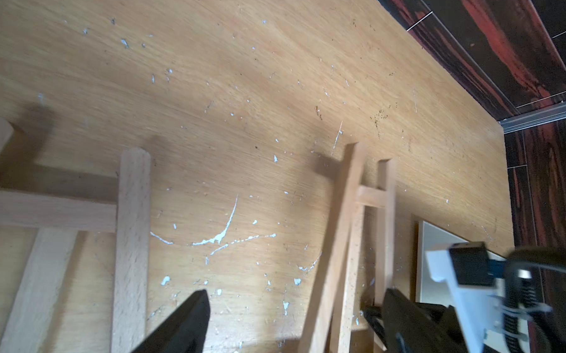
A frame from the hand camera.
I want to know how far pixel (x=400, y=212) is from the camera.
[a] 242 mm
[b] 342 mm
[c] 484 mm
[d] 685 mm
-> [b] 342 mm
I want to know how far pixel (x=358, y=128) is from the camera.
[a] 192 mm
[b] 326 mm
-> [b] 326 mm
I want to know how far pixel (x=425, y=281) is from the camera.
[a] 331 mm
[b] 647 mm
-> [a] 331 mm
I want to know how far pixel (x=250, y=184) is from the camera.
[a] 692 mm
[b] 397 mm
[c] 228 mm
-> [c] 228 mm
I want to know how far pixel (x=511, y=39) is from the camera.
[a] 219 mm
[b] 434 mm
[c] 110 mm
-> [b] 434 mm
